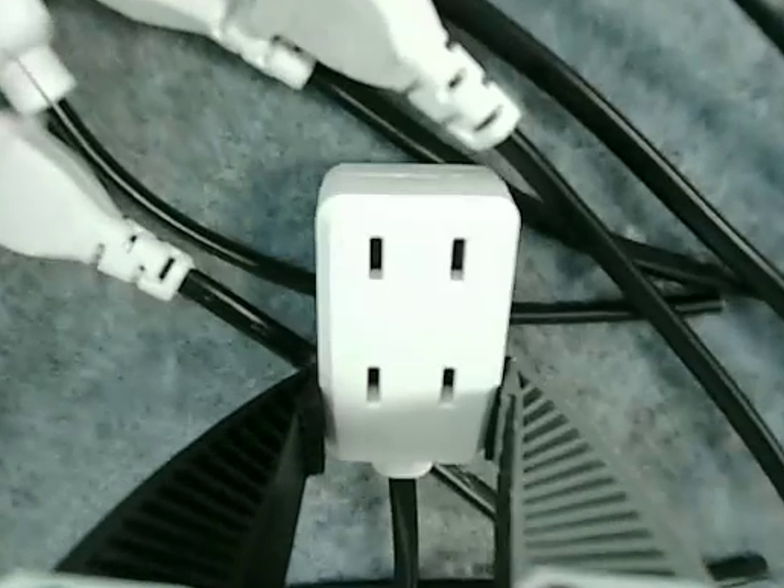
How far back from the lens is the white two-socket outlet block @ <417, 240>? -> Roughly 98 mm.
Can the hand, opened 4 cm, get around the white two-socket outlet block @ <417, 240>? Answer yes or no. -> yes
